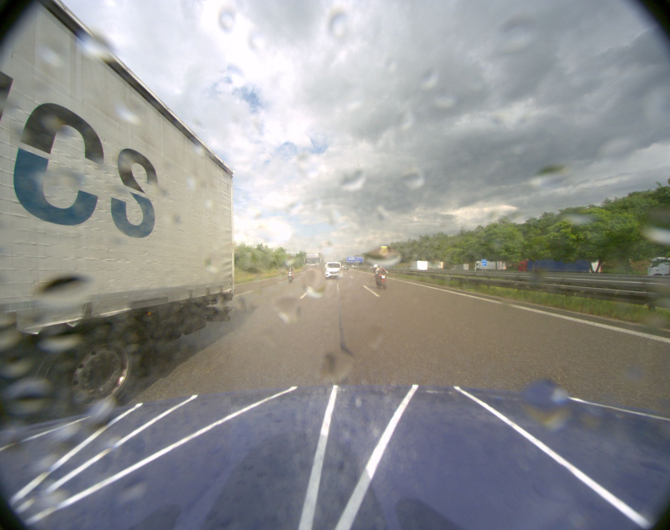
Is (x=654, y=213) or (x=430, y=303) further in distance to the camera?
(x=654, y=213)

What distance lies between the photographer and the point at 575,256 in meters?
35.0

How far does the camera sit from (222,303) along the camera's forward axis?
16.9 ft

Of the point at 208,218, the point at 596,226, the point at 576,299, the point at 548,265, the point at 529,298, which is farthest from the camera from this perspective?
the point at 548,265

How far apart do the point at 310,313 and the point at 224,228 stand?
13.9 ft

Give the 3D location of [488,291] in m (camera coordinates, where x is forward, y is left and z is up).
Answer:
(11.38, -7.35, -1.14)

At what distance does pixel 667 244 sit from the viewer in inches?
1062

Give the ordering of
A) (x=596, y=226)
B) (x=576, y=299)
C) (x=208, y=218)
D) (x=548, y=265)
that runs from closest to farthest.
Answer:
1. (x=208, y=218)
2. (x=576, y=299)
3. (x=596, y=226)
4. (x=548, y=265)

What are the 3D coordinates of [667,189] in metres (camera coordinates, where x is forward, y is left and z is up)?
(25.98, -36.58, 8.59)

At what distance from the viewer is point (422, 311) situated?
8030 millimetres

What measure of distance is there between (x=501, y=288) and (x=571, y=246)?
36.5 metres

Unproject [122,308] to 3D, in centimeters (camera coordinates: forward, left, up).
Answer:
(262, 238, -46)

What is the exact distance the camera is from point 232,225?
18.4 ft

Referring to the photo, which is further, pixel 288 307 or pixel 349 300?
pixel 349 300

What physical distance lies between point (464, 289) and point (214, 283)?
12441 millimetres

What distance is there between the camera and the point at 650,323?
525 cm

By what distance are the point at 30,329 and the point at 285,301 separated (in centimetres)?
935

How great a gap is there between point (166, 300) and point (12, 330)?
5.21 ft

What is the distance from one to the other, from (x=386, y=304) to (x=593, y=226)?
135 ft

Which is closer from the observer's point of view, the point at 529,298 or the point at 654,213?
the point at 529,298

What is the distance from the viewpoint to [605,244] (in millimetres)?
34546

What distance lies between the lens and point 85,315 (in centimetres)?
225

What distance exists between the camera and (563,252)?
35.9 meters
